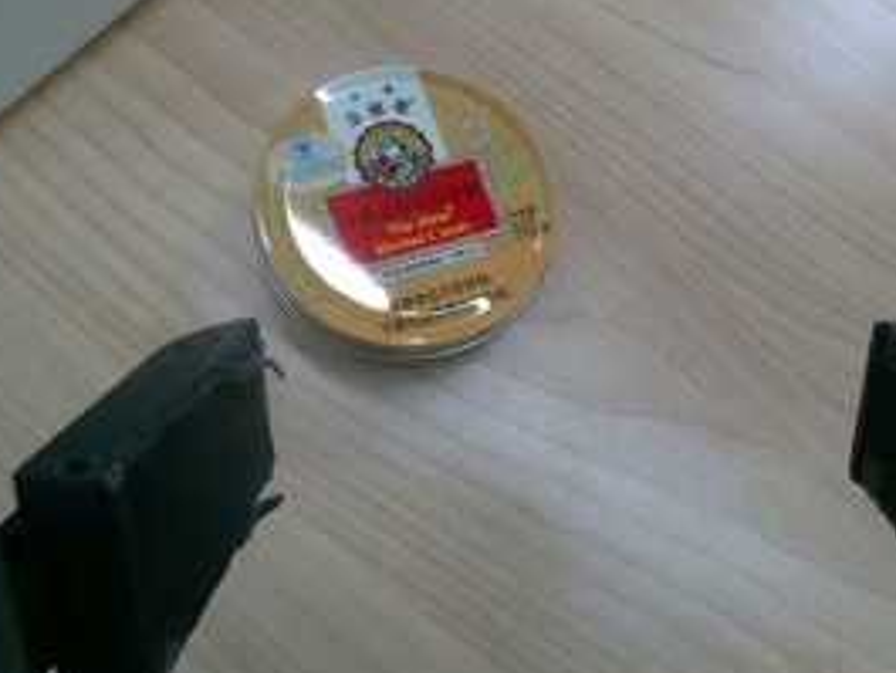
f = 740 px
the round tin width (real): 6.6cm
